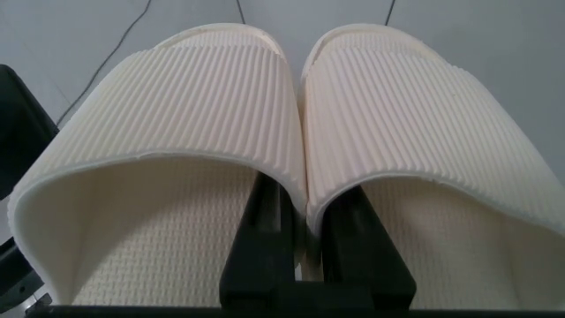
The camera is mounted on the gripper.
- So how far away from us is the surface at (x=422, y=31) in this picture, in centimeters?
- The camera is separated from the surface at (x=422, y=31) by 41.5 centimeters.
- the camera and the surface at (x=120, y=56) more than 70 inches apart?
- No
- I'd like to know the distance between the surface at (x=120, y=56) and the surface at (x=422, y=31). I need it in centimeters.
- As the crow flies, the surface at (x=120, y=56) to the surface at (x=422, y=31) is 84.9 centimeters.
